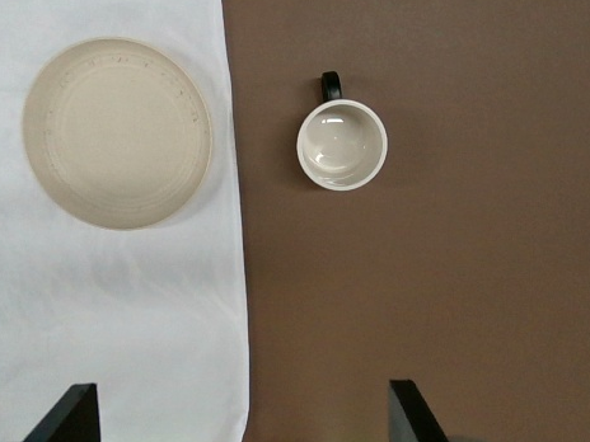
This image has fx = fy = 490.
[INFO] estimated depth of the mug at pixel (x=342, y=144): 60.9 cm
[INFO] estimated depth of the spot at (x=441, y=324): 66.9 cm
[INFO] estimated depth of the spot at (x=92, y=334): 66.5 cm
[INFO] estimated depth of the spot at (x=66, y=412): 12.7 cm
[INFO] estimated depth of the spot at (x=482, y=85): 59.5 cm
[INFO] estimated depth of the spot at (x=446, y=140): 61.1 cm
